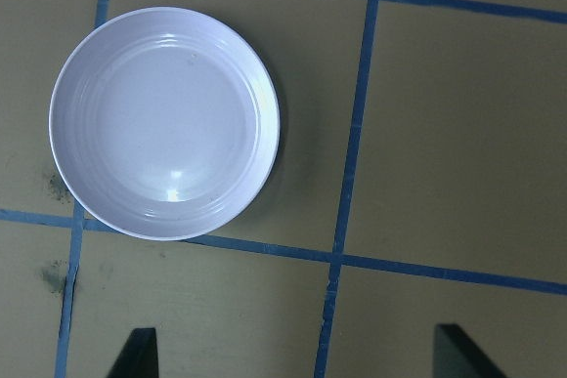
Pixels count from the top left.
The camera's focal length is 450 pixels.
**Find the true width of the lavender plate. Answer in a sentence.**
That'd be about 20.2 cm.

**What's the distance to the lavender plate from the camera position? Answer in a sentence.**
I'd estimate 41.3 cm.

